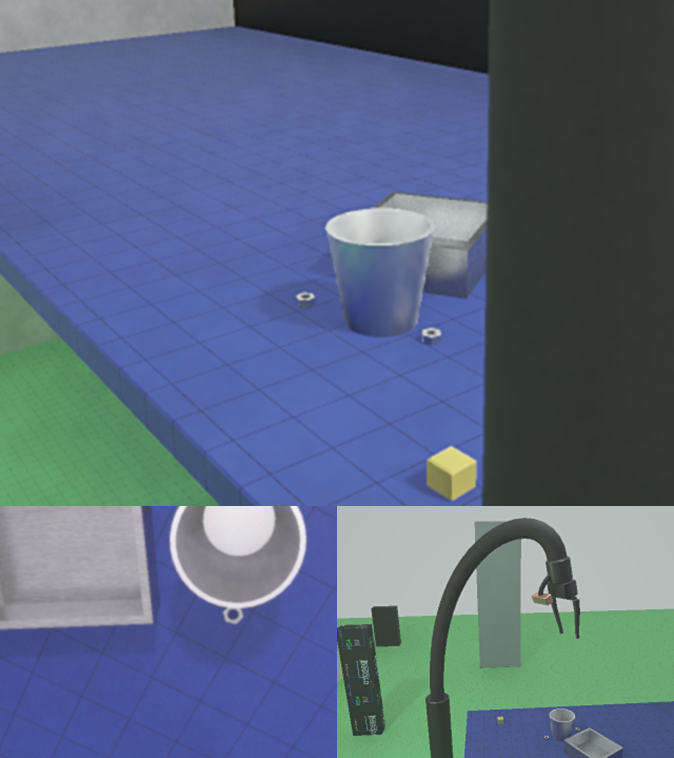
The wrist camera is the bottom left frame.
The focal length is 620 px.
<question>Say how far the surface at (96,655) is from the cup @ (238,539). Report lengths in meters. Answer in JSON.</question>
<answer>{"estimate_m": 0.141}</answer>
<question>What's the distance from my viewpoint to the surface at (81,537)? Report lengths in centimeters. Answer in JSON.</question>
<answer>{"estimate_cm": 45.1}</answer>
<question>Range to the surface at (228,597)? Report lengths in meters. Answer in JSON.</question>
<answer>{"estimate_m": 0.383}</answer>
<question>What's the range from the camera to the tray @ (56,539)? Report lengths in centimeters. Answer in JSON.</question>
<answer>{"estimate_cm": 45.3}</answer>
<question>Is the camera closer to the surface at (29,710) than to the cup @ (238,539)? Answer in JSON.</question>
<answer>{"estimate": false}</answer>
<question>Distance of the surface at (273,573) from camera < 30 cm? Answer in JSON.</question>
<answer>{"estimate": false}</answer>
